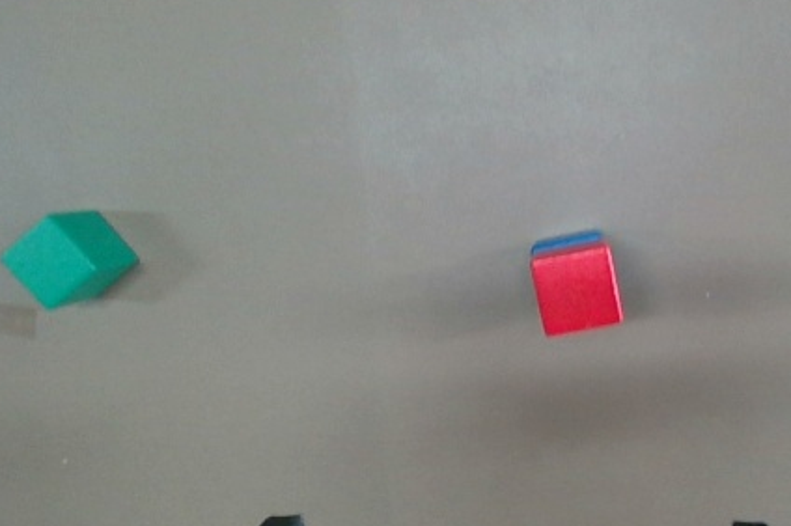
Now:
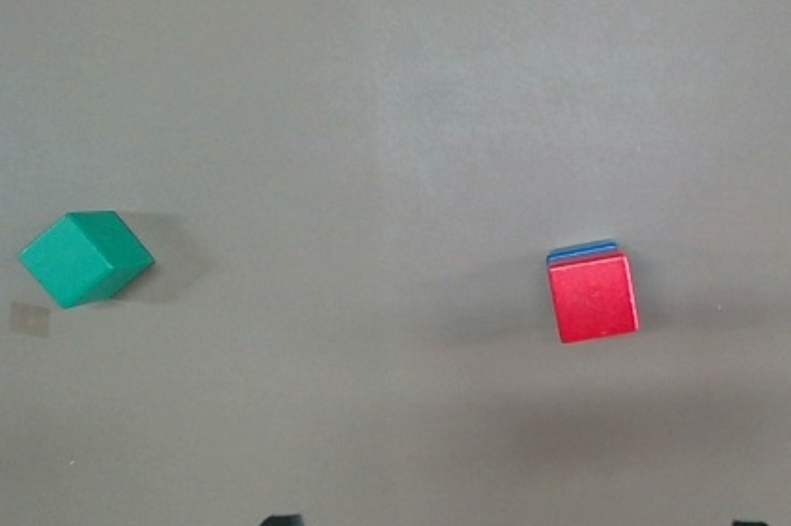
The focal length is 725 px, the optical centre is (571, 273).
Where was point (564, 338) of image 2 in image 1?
[548, 331]
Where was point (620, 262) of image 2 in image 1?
[603, 253]
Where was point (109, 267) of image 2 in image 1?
[93, 267]
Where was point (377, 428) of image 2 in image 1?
[367, 422]
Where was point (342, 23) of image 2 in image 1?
[319, 15]
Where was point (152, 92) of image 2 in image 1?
[130, 89]
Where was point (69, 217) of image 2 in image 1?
[51, 217]
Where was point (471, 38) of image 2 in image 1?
[450, 27]
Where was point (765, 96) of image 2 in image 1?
[750, 80]
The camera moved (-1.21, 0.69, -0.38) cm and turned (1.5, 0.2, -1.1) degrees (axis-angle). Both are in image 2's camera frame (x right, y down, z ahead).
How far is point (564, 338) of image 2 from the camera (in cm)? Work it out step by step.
Same point in image 1: (548, 331)
Lens distortion: small
With the camera's turn undone = (548, 331) rotated by (-1.5, -0.2, 1.1) degrees = (544, 350)
Parallax in x = 544 - 564 = -20 px
Pixels from centre = 544 - 571 = -27 px
Depth = (focal length × move right - pixels from centre × move ahead) / parallax = (725 × (-1.21) - (-27) × (-0.38)) / (-20) = (-877.25 - 10.26) / (-20) = -887.51 / (-20) = 44.4 cm
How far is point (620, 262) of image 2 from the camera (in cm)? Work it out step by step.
Same point in image 1: (603, 253)
Lens distortion: small
With the camera's turn undone = (603, 253) rotated by (-1.5, -0.2, 1.1) degrees = (601, 273)
Parallax in x = 601 - 620 = -19 px
Pixels from centre = 601 - 571 = 30 px
Depth = (focal length × move right - pixels from centre × move ahead) / parallax = (725 × (-1.21) - 30 × (-0.38)) / (-19) = (-877.25 - (-11.4)) / (-19) = -865.85 / (-19) = 45.6 cm
